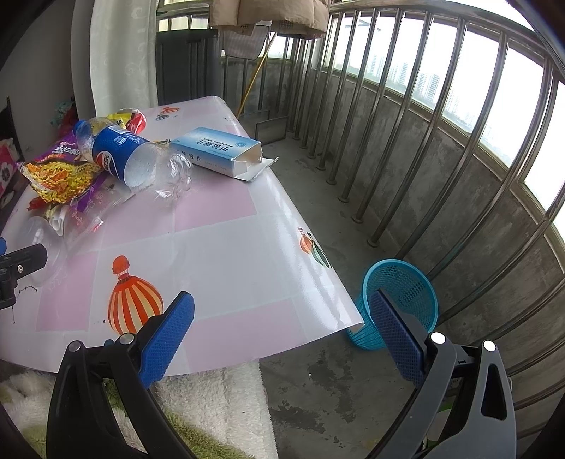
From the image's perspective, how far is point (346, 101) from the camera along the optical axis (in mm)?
937

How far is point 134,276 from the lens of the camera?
8.30 inches

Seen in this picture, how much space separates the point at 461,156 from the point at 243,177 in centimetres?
61.2

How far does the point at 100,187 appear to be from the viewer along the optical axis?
0.211 metres

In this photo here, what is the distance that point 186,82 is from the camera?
851 mm

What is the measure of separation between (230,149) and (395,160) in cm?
73.3

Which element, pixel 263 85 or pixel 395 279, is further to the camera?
pixel 263 85

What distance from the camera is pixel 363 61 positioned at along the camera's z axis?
0.690 m

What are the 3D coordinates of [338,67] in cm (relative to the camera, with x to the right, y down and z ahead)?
(31.3, -89.3, 89.5)

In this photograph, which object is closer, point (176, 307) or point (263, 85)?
point (176, 307)

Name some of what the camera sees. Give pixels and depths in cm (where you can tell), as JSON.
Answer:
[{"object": "blue mesh waste basket", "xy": [402, 293]}, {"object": "metal railing", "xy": [423, 141], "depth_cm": 56.7}, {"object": "Pepsi bottle", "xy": [130, 159], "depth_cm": 20.3}, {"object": "concrete floor", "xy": [335, 388], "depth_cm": 52.2}]

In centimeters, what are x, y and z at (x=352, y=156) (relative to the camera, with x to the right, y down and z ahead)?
(36.5, -39.0, 102.3)

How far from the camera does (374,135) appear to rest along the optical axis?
0.836 metres

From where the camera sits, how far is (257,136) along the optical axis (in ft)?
4.329

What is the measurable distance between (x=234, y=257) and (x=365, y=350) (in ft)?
2.019

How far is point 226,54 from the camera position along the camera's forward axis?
1.052m

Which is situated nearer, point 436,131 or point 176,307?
point 176,307

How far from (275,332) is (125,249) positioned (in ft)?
0.707
